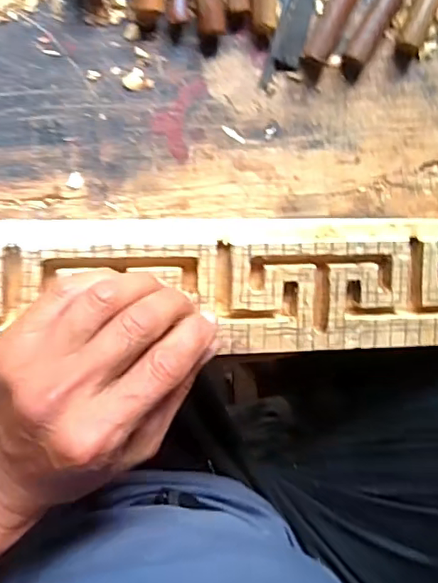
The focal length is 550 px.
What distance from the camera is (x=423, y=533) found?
0.46 meters

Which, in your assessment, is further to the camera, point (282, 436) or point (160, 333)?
point (282, 436)

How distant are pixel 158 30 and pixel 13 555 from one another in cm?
36.7

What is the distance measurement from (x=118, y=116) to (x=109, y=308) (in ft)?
0.44

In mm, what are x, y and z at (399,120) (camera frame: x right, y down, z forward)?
(127, -121, 369)

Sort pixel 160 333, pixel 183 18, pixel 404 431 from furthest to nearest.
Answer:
pixel 404 431, pixel 183 18, pixel 160 333

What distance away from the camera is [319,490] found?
501 mm

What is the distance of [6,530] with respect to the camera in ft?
1.05

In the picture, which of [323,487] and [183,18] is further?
[323,487]

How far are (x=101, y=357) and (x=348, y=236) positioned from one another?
0.17 meters

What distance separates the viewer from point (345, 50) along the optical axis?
0.35m

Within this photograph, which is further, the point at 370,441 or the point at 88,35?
the point at 370,441

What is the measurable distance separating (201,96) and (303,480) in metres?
0.34

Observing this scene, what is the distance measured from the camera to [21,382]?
0.27 meters

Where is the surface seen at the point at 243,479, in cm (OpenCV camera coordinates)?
(2.2, 15.6, 52.4)

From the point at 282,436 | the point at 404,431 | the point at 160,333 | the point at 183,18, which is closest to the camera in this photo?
the point at 160,333

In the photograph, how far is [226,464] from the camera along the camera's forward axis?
0.52m

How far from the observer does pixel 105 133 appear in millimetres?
345

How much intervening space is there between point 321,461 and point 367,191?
0.25m

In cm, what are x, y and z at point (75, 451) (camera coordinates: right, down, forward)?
(-6.3, 6.7, 26.7)

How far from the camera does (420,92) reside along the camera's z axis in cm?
36.6

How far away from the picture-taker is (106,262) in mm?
340

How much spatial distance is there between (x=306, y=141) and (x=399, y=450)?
255 millimetres
